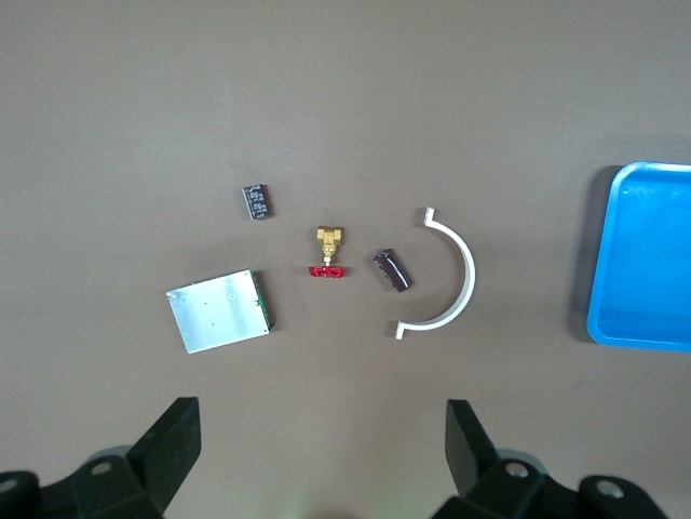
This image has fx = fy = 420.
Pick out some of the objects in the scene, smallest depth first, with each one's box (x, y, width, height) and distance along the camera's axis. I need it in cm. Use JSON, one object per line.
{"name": "black capacitor", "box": [243, 184, 28, 35], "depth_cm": 59.5}
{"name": "brass valve", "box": [316, 226, 26, 40], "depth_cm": 59.9}
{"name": "black capacitor", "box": [374, 249, 38, 44], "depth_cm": 60.4}
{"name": "silver metal box", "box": [166, 269, 106, 85], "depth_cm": 60.9}
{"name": "white curved handle", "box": [395, 207, 81, 133], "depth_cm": 61.3}
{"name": "blue plastic tray", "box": [587, 162, 104, 190], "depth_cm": 62.1}

